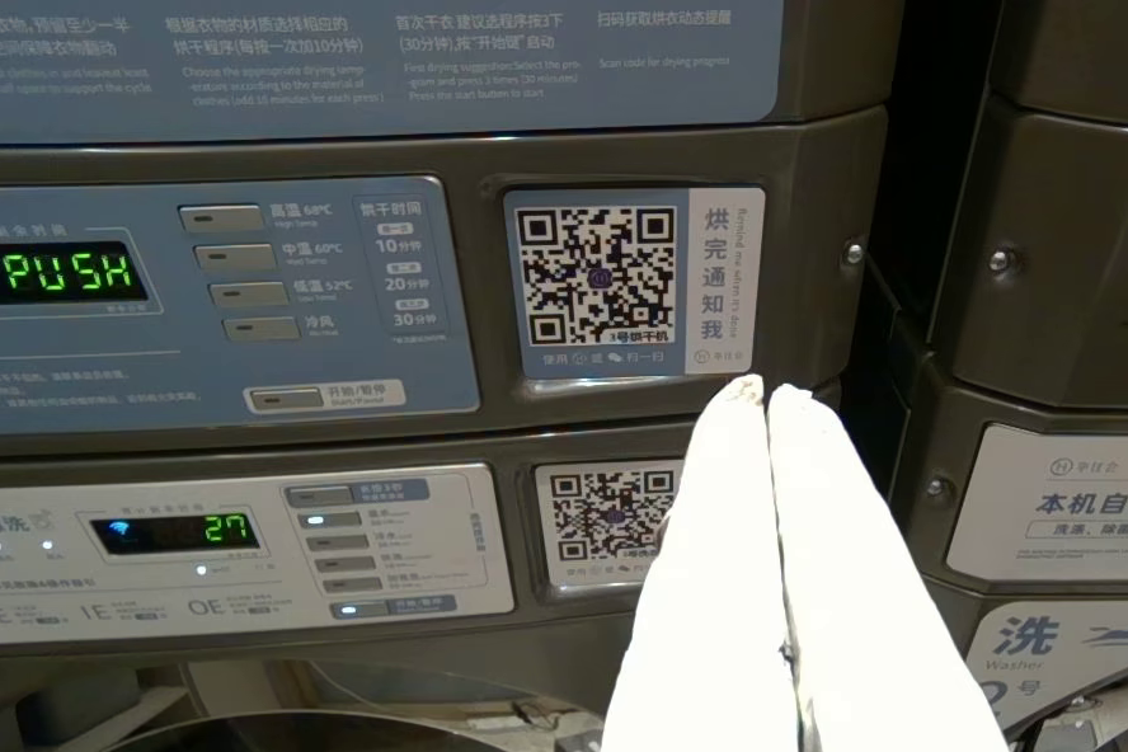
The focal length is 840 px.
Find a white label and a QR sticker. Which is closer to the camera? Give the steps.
White label: pixel (1091, 506), depth ≈ 44.0 cm
QR sticker: pixel (595, 249), depth ≈ 32.8 cm
Depths: 32.8 < 44.0
Closer to the camera: QR sticker
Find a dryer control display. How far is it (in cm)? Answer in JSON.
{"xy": [194, 557], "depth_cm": 40.6}
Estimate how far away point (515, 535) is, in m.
0.420
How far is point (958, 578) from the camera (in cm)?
48.2
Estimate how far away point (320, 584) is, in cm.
42.2
